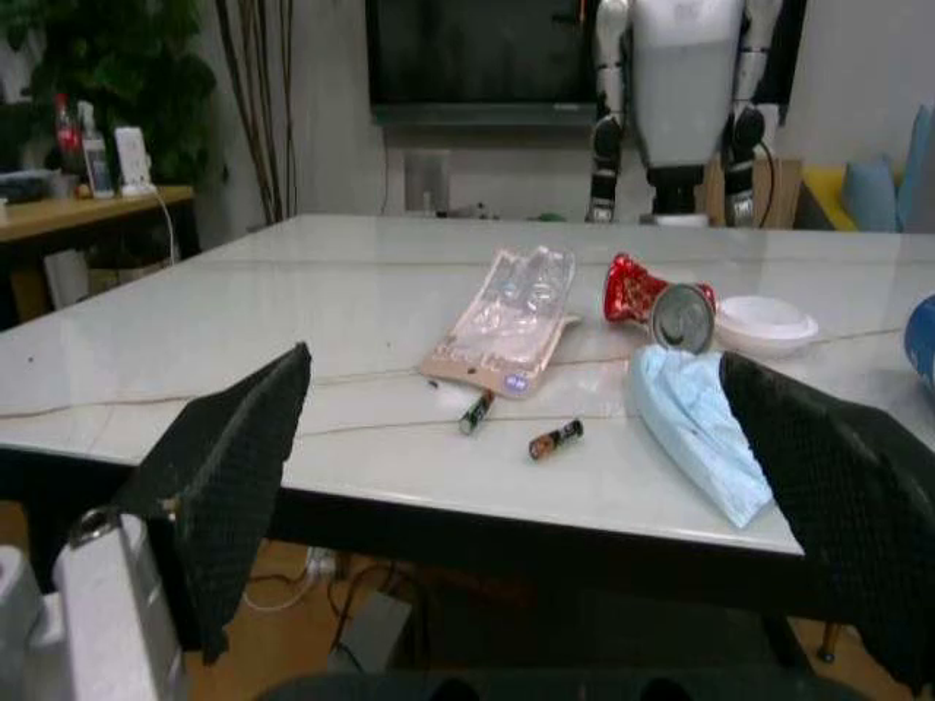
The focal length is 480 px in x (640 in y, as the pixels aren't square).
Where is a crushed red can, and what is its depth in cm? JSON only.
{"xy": [677, 313], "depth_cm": 40.0}
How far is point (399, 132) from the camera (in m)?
2.571
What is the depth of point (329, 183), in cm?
272.5
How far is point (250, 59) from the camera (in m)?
2.275
